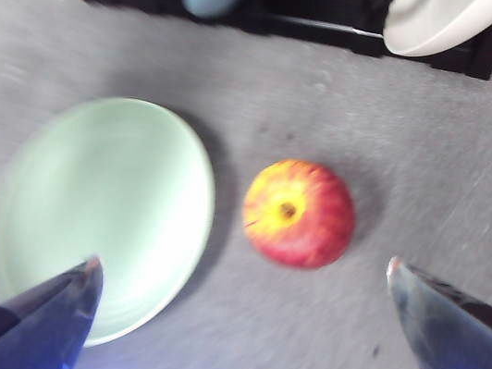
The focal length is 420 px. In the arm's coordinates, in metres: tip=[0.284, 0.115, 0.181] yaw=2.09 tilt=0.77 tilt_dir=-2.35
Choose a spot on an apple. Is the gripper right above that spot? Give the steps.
Apple: at (299, 213)
Going straight down, the gripper lands at: (309, 311)
Error right in the picture: about 0.004 m
Error up in the picture: about 0.052 m
Picture right, in the arm's axes = (cos(yaw), sin(yaw)) = (cos(2.09), sin(2.09)) = (-0.496, 0.868)
Picture up, in the arm's axes = (-sin(yaw), cos(yaw)) = (-0.868, -0.496)
Move = error right * picture right + error up * picture up = 0.004 * (-0.496, 0.868) + 0.052 * (-0.868, -0.496) = (-0.047, -0.022) m
Goal = tip + move = (0.284, 0.115) + (-0.047, -0.022) = (0.237, 0.093) m
Distance to move = sqrt((-0.047)^2 + (-0.022)^2) = 0.052 m
Lined up (within 0.02 m)? 0.052 >= 0.02, so no
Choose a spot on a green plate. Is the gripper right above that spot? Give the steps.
Green plate: at (98, 213)
Going straight down, the gripper lands at: (309, 311)
Error right in the picture: about -0.178 m
Error up in the picture: about 0.084 m
Picture right, in the arm's axes = (cos(yaw), sin(yaw)) = (cos(2.09), sin(2.09)) = (-0.496, 0.868)
Picture up, in the arm's axes = (-sin(yaw), cos(yaw)) = (-0.868, -0.496)
Move = error right * picture right + error up * picture up = -0.178 * (-0.496, 0.868) + 0.084 * (-0.868, -0.496) = (0.015, -0.196) m
Goal = tip + move = (0.284, 0.115) + (0.015, -0.196) = (0.299, -0.081) m
Distance to move = sqrt(0.015^2 + (-0.196)^2) = 0.197 m
Lined up (within 0.02 m)? 0.197 >= 0.02, so no
